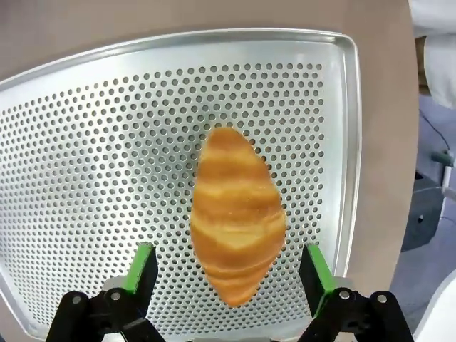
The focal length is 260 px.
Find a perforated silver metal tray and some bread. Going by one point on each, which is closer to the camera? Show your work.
Perforated silver metal tray: at (105, 127), depth ≈ 18.0 cm
Bread: at (238, 220), depth ≈ 15.8 cm
Depths: 15.8 < 18.0
Answer: bread
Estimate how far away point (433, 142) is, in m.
1.167
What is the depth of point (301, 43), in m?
0.174
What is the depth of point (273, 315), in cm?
24.5
